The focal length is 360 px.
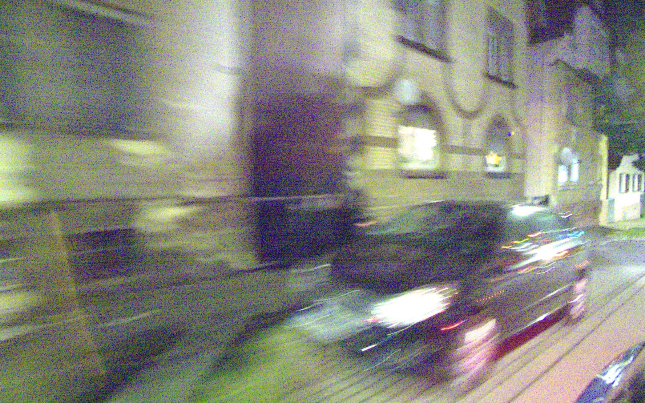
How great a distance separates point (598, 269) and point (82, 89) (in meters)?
9.88

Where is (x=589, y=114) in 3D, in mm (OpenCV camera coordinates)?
(13596, -4246, 18457)

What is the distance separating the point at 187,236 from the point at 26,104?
7.89 feet

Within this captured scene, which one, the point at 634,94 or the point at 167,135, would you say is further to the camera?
the point at 634,94

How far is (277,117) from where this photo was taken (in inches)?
395

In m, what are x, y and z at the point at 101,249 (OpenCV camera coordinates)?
(-2.91, 0.61, 4.73)

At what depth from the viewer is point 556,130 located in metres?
15.5

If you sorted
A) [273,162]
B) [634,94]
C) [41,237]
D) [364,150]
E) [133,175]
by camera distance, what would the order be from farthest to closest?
[634,94]
[273,162]
[364,150]
[133,175]
[41,237]

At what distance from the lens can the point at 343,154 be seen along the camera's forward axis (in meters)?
8.14

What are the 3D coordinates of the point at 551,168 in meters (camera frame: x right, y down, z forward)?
(9.87, -1.36, 15.69)

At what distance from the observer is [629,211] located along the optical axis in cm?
2518

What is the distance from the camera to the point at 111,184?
15.2ft

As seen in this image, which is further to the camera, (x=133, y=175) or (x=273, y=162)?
(x=273, y=162)

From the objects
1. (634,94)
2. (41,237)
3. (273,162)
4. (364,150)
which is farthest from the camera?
(634,94)

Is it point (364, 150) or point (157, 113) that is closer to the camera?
point (157, 113)

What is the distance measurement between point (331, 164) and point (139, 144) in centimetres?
449

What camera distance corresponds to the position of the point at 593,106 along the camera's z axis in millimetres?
18782

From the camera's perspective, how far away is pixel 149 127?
16.2 feet

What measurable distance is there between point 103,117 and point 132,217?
4.32 feet

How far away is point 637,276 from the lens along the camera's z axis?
7.12 m

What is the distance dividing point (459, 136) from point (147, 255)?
342 inches

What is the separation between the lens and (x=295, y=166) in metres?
9.52

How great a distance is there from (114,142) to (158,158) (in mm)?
577
